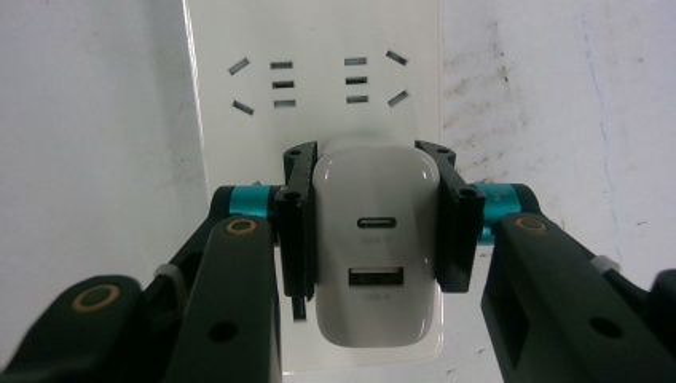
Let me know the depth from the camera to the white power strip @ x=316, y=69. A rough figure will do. That's 117 millimetres.
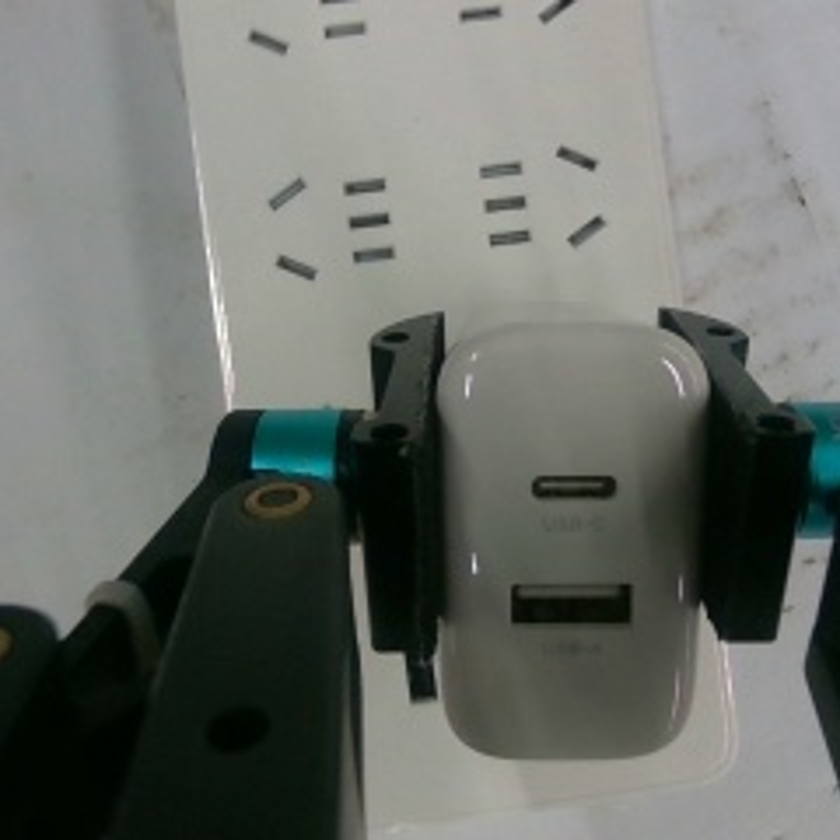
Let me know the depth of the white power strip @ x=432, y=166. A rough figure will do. That's 138 millimetres.
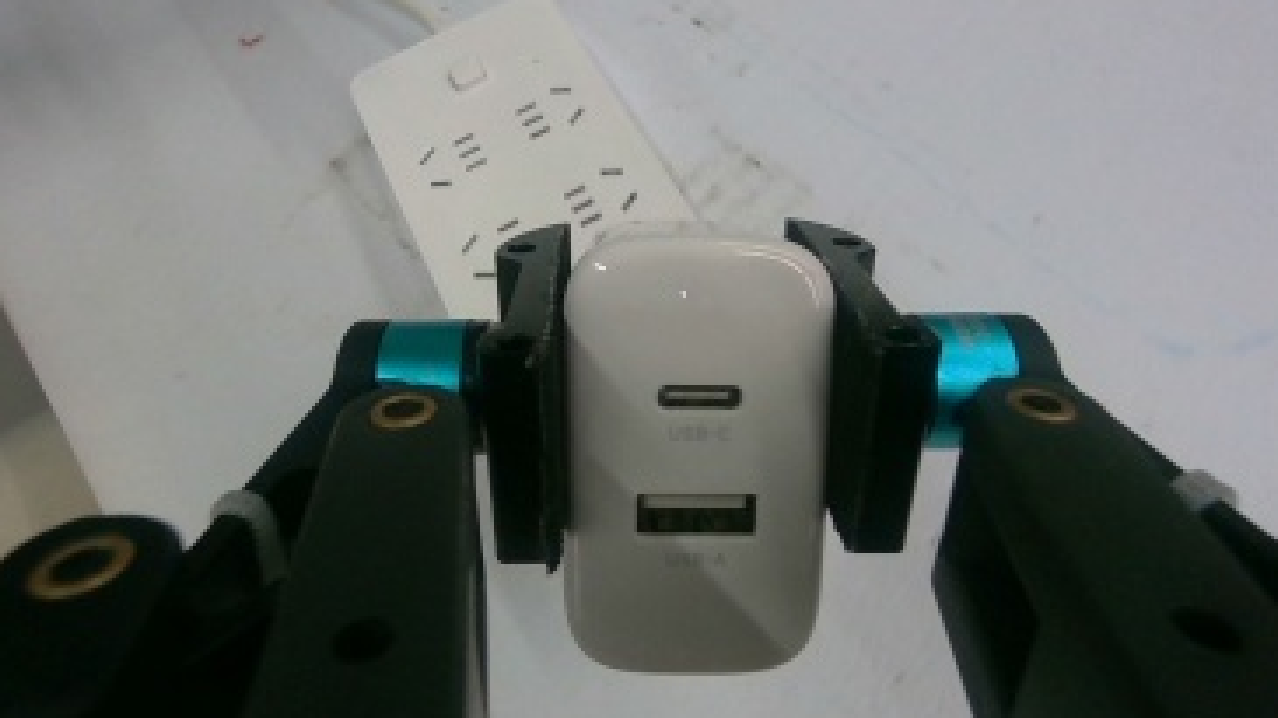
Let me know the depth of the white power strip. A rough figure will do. That's 268 millimetres.
